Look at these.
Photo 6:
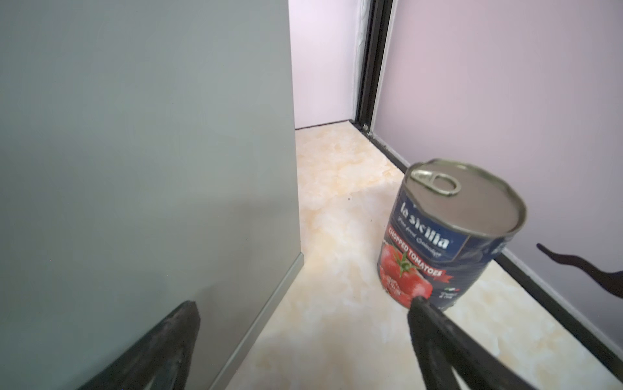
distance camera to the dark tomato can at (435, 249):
15 cm
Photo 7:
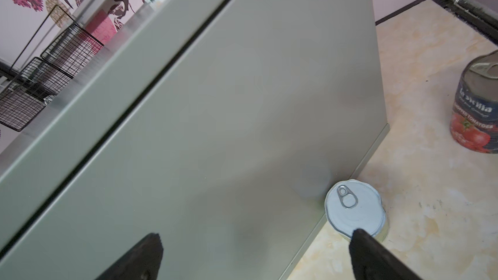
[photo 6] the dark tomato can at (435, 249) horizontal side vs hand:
right
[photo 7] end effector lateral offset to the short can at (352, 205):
14 cm to the right
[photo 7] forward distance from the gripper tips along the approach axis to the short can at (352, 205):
13 cm
